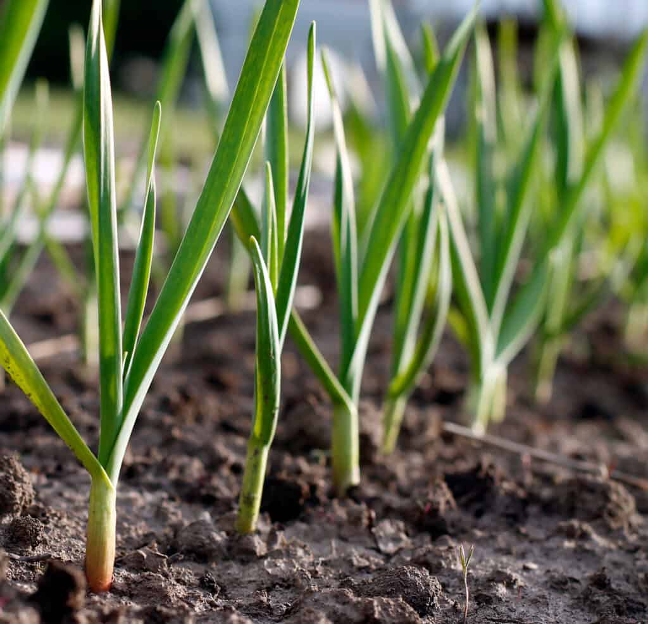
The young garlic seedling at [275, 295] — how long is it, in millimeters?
About 184 millimeters
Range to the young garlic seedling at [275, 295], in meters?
About 0.443 meters
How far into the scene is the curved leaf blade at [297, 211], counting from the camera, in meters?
About 0.442 meters
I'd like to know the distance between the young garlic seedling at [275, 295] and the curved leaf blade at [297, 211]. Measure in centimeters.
About 3.1 centimeters
